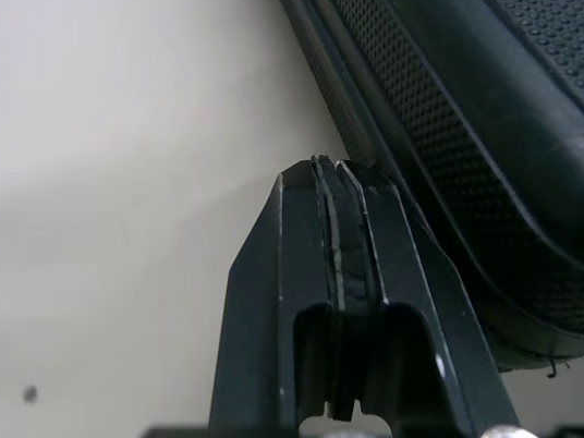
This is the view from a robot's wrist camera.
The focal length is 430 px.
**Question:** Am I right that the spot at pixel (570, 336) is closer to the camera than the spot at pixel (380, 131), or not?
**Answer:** Yes

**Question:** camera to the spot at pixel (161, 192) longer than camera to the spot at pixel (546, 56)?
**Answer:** Yes

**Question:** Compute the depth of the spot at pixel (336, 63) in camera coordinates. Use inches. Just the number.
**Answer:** 4.1

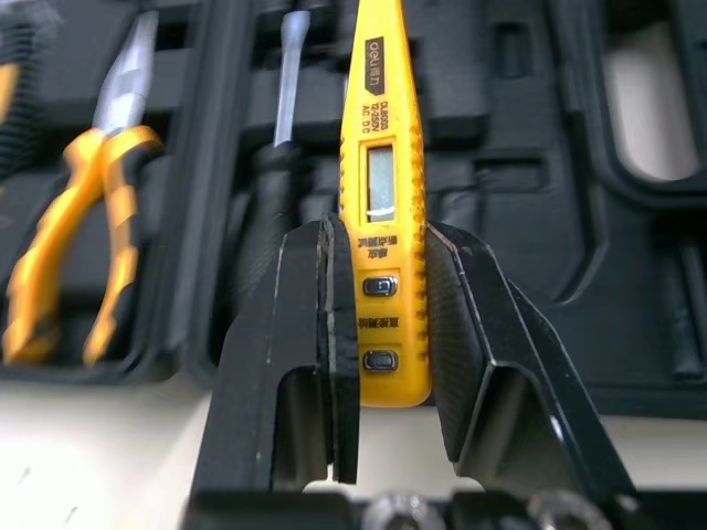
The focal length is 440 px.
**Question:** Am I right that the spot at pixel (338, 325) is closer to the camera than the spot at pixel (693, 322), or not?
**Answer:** Yes

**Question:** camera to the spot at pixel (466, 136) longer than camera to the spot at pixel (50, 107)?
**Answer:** No

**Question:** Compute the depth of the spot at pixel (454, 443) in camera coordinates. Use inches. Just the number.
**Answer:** 2.7

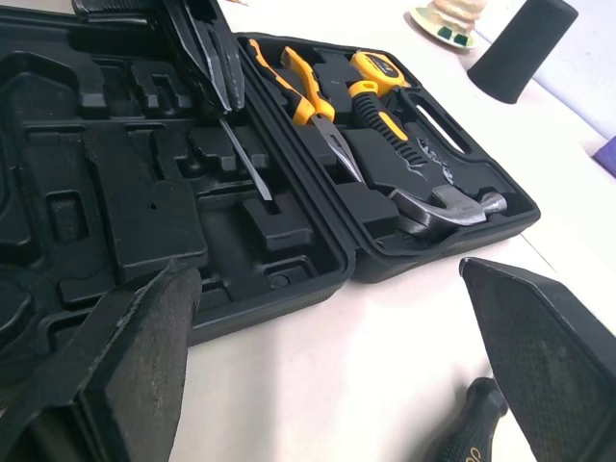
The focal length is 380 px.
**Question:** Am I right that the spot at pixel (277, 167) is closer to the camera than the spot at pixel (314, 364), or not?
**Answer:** No

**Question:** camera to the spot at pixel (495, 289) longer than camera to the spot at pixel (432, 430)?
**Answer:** No

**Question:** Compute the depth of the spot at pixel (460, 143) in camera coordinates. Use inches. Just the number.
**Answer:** 12.8

